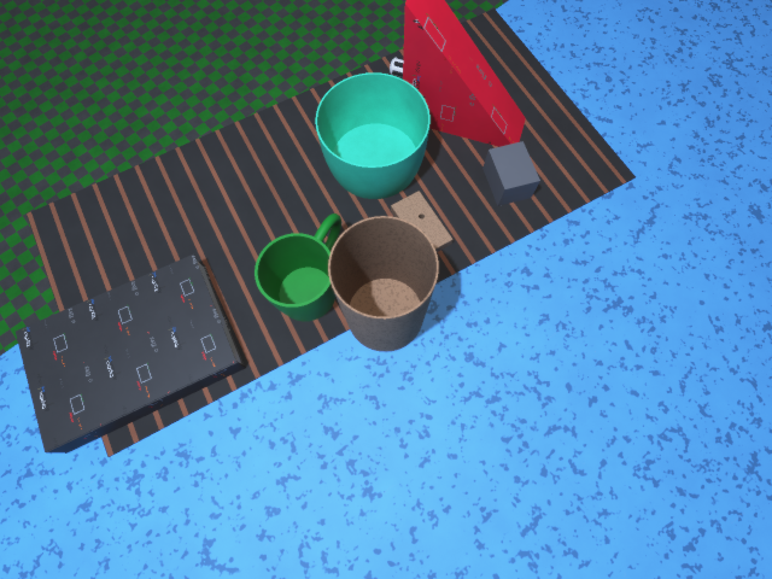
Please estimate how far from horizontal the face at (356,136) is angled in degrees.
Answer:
0
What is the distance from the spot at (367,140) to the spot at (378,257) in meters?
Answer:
0.181
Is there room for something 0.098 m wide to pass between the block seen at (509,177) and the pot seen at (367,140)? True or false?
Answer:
false
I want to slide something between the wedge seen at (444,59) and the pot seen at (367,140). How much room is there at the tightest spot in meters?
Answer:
0.006
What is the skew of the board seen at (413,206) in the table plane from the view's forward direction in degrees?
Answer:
29
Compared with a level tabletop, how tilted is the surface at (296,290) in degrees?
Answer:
0
